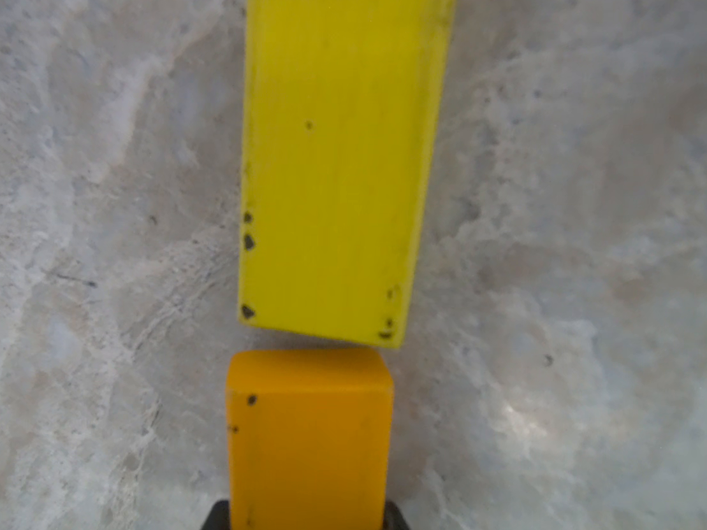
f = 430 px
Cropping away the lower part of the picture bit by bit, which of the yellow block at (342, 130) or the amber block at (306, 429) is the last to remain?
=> The yellow block.
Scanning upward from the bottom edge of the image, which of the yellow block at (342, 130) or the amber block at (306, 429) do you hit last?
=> The yellow block.
